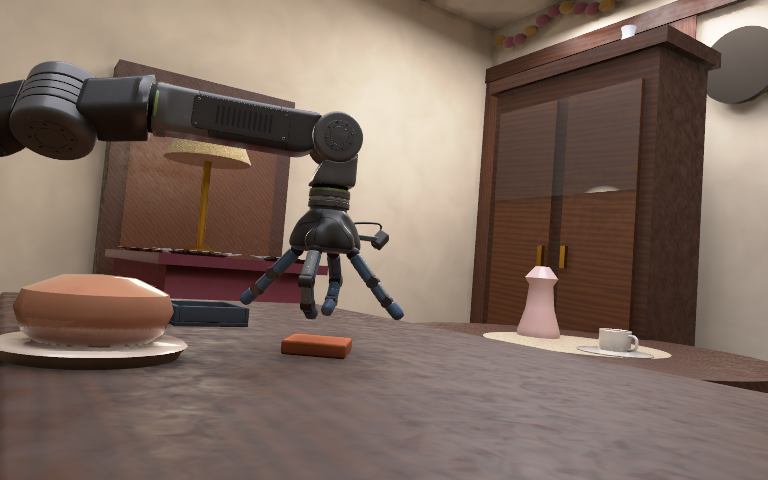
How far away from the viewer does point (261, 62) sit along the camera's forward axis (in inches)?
156.60

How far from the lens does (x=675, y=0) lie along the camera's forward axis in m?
3.764

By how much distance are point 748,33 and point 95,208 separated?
3.915m

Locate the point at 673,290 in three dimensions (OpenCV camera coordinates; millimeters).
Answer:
(1430, 249, 2840)

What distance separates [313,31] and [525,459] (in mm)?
4192

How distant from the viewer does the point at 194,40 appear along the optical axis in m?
3.727

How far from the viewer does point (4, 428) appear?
38.6cm

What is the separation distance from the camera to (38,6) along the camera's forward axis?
324.9 cm

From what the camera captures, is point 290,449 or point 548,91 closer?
point 290,449

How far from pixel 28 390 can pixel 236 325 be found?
0.583 m

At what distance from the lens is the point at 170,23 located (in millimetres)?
3644

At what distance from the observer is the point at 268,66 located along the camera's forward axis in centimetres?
400.6

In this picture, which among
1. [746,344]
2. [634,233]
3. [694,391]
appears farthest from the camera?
[746,344]

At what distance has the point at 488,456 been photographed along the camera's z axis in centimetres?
40.6

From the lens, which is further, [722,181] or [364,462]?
[722,181]

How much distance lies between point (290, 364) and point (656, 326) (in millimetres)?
2503

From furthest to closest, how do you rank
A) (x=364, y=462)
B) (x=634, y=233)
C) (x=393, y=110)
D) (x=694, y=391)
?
(x=393, y=110) → (x=634, y=233) → (x=694, y=391) → (x=364, y=462)

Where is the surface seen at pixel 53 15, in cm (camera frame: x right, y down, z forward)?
(-189.1, -128.4, 328.9)

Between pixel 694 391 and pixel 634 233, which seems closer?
pixel 694 391

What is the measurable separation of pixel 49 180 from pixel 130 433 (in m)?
3.395

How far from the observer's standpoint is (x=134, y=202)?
3328 millimetres

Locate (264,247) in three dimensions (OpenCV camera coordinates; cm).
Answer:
(-78.2, 4.9, 376.4)

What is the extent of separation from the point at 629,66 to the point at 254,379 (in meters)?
2.880
